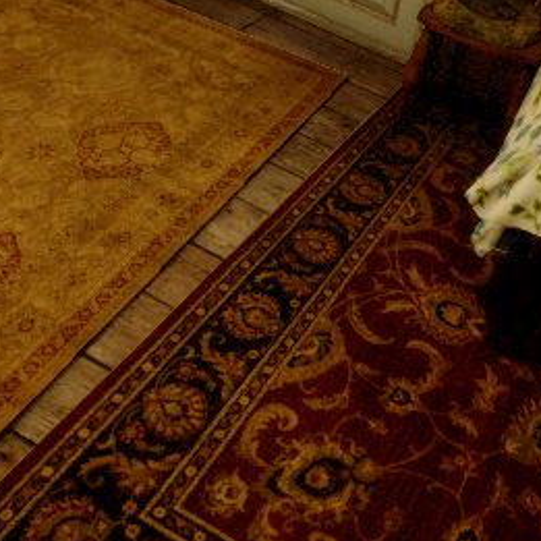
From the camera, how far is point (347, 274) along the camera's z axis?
2180 mm

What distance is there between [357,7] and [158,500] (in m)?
2.39

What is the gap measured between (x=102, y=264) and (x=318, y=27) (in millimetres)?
1770

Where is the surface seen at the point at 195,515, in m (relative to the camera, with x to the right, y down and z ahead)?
(-0.15, 0.55, 1.68)

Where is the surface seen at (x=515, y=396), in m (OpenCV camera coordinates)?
(0.73, 0.37, 1.91)

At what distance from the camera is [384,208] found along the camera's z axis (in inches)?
94.4

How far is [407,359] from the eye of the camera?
6.48 ft

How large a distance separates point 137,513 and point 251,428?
0.32m

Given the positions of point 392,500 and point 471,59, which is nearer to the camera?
point 392,500

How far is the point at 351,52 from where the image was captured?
3120mm

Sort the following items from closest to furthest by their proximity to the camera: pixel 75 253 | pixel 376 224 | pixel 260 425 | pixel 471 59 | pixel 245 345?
pixel 260 425 → pixel 245 345 → pixel 75 253 → pixel 376 224 → pixel 471 59

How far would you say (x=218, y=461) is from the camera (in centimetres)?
176

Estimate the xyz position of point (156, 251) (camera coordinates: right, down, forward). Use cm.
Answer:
(-33, -7, 219)

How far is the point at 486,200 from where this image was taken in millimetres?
1630

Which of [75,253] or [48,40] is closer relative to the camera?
[75,253]

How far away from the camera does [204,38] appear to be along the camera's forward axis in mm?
3036

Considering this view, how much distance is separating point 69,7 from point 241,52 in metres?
0.77

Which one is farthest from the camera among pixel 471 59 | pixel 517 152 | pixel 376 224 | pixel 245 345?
pixel 471 59

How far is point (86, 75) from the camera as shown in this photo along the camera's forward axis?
276cm

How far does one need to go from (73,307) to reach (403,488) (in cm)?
103

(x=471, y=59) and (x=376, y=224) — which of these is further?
(x=471, y=59)

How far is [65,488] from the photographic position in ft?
5.63

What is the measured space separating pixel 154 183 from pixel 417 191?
3.10 ft
